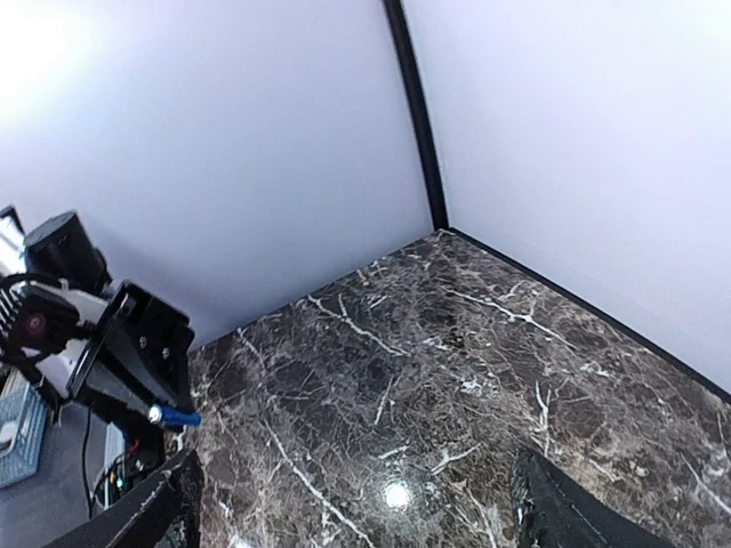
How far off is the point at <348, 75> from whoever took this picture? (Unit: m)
0.721 m
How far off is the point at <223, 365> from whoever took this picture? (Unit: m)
0.689 m
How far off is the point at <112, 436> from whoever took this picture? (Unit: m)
0.583 m
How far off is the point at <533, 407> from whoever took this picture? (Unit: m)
0.458 m
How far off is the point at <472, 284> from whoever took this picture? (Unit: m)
0.699 m
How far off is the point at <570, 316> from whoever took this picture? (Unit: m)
0.563 m
